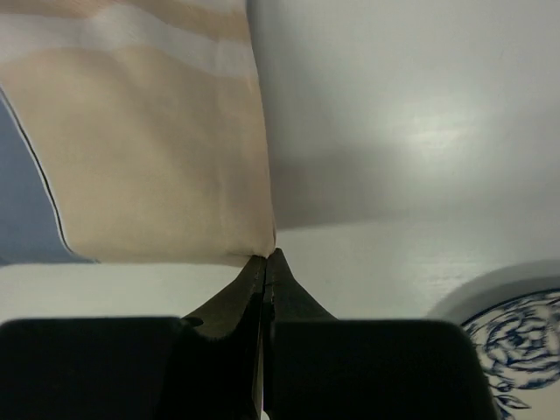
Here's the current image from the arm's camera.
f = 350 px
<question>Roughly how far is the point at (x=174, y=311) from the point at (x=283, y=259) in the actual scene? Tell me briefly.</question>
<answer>Around 0.180 metres, point to point.</answer>
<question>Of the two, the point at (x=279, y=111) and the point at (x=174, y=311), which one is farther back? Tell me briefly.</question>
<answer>the point at (x=174, y=311)</answer>
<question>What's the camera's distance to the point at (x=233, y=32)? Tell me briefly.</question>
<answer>Estimated at 0.177 metres.</answer>
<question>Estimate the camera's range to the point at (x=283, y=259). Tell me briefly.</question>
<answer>0.129 metres from the camera.</answer>
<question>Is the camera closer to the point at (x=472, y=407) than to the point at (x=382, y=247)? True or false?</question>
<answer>true</answer>
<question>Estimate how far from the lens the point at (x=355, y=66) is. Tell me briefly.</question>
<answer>It's roughly 0.214 metres from the lens.</answer>
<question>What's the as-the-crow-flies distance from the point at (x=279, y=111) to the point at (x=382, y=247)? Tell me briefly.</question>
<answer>~0.113 metres</answer>
